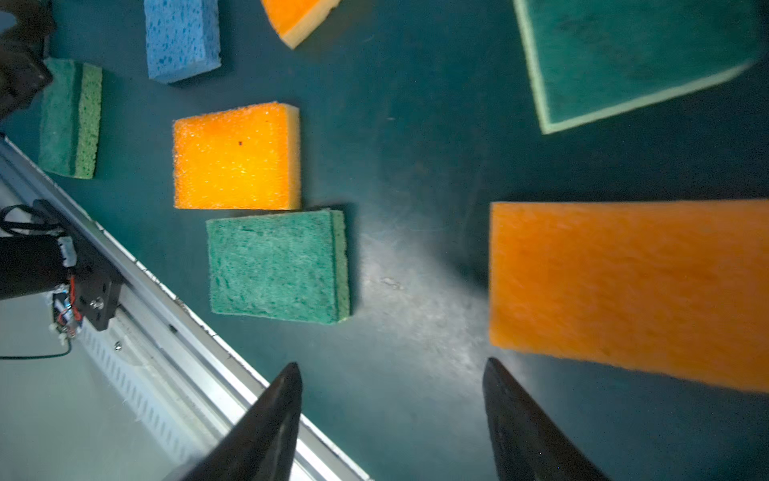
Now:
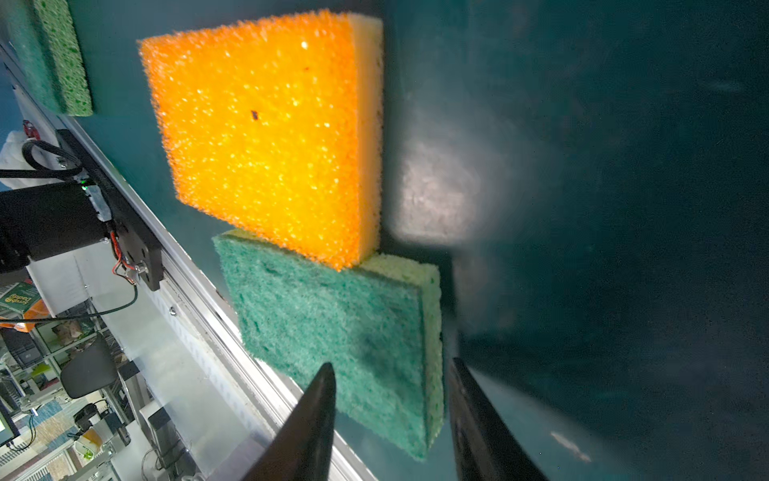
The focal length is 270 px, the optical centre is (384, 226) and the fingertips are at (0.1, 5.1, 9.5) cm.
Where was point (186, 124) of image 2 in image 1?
[194, 158]
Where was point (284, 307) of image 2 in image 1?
[253, 254]
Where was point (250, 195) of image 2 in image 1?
[230, 186]
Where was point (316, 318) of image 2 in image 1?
[274, 252]
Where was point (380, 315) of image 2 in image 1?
[312, 231]
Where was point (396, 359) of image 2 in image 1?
[319, 255]
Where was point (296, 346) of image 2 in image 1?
[257, 283]
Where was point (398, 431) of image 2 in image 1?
[320, 310]
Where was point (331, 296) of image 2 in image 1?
[286, 232]
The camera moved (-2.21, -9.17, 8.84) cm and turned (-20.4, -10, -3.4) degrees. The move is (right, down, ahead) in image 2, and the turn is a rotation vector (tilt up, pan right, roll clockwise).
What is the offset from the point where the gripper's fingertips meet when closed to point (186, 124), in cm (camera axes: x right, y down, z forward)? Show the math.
Match in image 1: (194, 158)
Lens distortion: small
With the camera's turn undone = (194, 158) rotated by (20.4, 10, 3.4) degrees = (240, 44)
Shift in y = 44 - 124 = -80 px
Pixels from centre = 44 - 226 = -182 px
Depth = (focal length · move down - pixels from centre · move ahead) / shift = (270 · (-9.17) - (-182) · 8.84) / (-80) = (-2475.9 - (-1608.88)) / (-80) = -867.02 / (-80) = 10.8 cm
Right of the camera ≈ -8.0 cm
Down from the camera ≈ -3.8 cm
From the fingertips = (right, down, depth) - fingertips = (-8.0, -3.8, 10.8) - (0.1, 5.1, 9.5) = (-8.1, -8.9, 1.3) cm
Would closing now pinch that exact spot? no
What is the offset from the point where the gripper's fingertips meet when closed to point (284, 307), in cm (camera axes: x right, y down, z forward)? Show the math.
Match in image 1: (253, 254)
Lens distortion: small
With the camera's turn undone = (253, 254) rotated by (20.4, 10, 3.4) degrees = (306, 151)
Shift in y = 151 - 307 = -156 px
Pixels from centre = 151 - 226 = -75 px
Depth = (focal length · move down - pixels from centre · move ahead) / shift = (270 · (-9.17) - (-75) · 8.84) / (-156) = (-2475.9 - (-663)) / (-156) = -1812.9 / (-156) = 11.6 cm
Right of the camera ≈ -4.4 cm
Down from the camera ≈ 3.3 cm
From the fingertips = (right, down, depth) - fingertips = (-4.4, 3.3, 11.6) - (0.1, 5.1, 9.5) = (-4.5, -1.8, 2.1) cm
Would closing now pinch that exact spot? no
